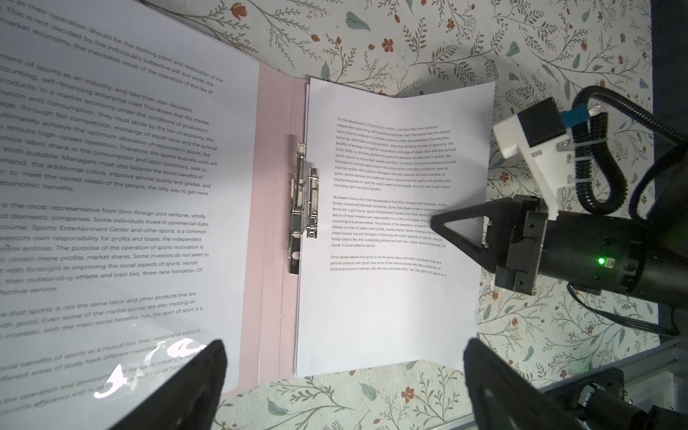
Which of the shiny silver clip @ column 299, row 201 or the files @ column 391, row 316 has the larger y coordinate if y increases downward in the image? the files
In top-left-origin pixel coordinates, would checking whether the y of the shiny silver clip @ column 299, row 201 exceeds the y of the files @ column 391, row 316 return true? no
If a bug swapped left and right in a detector, which object would it wrongly call the left one, the files @ column 391, row 316 or the folder @ column 268, row 223? the files
To bring the files @ column 391, row 316 horizontally closer to the folder @ column 268, row 223, is moving it leftward in the image the wrong way? no
